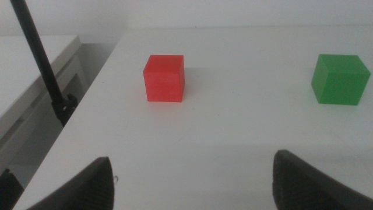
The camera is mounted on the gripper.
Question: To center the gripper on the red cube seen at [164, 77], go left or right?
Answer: left

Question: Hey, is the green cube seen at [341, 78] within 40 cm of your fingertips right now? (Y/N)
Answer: Y.

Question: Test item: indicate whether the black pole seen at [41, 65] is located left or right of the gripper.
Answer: left

